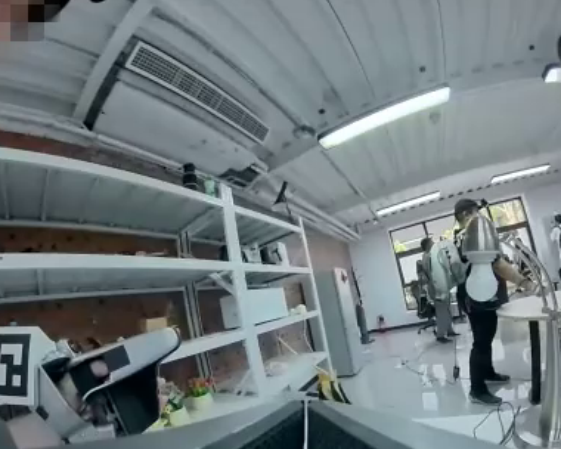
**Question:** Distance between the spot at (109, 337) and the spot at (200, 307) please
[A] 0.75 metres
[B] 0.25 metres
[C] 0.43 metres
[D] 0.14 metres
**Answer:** A

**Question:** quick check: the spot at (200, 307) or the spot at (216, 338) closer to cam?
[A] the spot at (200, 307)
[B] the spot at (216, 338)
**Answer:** B

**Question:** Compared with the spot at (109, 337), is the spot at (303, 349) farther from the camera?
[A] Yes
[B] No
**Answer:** A

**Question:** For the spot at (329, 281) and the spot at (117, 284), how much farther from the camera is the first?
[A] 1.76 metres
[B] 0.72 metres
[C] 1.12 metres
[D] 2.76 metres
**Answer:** A

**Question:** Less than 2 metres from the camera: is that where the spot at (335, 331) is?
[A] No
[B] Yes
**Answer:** A

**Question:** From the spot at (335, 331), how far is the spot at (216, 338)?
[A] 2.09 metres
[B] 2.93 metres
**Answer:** A

